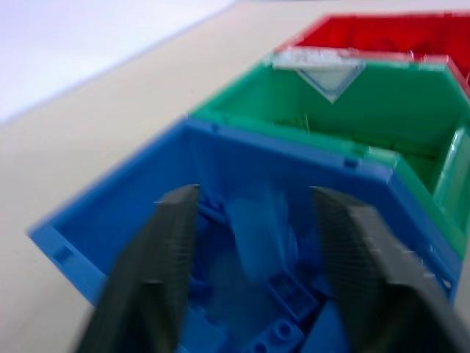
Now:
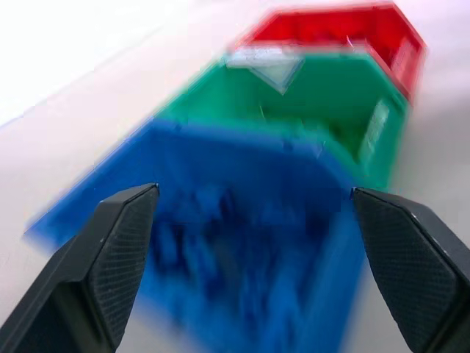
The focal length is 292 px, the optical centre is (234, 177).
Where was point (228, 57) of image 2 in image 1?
[274, 57]
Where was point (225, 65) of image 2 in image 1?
[270, 65]
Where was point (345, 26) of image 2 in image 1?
[410, 34]
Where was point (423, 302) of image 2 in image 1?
on the gripper
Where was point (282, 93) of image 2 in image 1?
[332, 101]
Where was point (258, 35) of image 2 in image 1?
[308, 37]
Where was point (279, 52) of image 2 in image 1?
[335, 55]
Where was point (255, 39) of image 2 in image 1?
[304, 41]
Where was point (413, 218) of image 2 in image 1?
on the gripper
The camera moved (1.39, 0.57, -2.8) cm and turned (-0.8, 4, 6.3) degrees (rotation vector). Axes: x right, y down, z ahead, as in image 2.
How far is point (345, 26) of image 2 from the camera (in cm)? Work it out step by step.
In image 1: (410, 34)
Lens distortion: small
Corrected for the turn = (410, 34) rotated by (0.8, -4, -6.3) degrees = (368, 17)
Shift in x = 368 - 345 = 23 px
Pixels from centre = 368 - 234 = 134 px
Depth = (focal length * move right - pixels from centre * move ahead) / shift = (292 * 1.39 - 134 * (-2.8)) / 23 = (405.88 - (-375.2)) / 23 = 781.08 / 23 = 34.0 cm
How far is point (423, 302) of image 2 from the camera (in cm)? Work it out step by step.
In image 1: it moves with the camera, so can't triangulate
Depth by eye: about 6.5 cm
